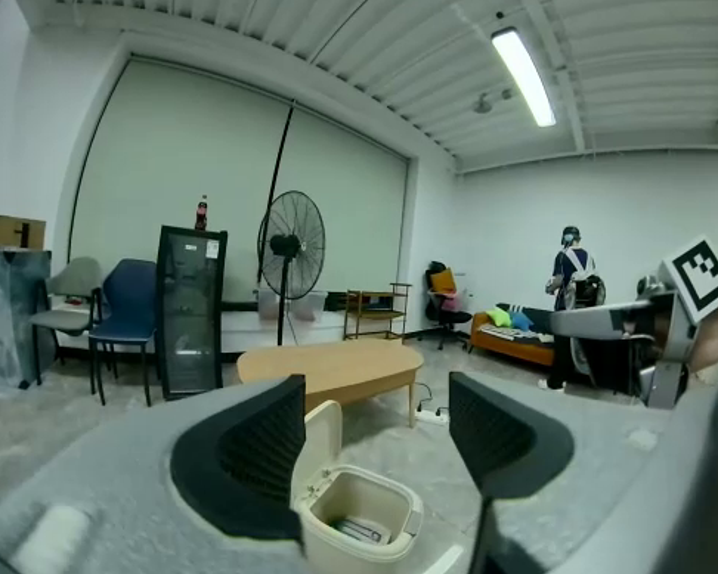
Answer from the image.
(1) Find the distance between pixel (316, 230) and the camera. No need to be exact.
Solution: Roughly 1.65 m
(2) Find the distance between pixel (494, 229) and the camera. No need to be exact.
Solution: Roughly 2.83 m
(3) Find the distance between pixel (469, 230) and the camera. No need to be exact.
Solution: Roughly 3.13 m
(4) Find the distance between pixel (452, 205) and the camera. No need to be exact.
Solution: Roughly 3.26 m
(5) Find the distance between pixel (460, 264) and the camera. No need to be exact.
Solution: Roughly 3.24 m
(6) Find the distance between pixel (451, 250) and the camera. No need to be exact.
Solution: Roughly 3.35 m
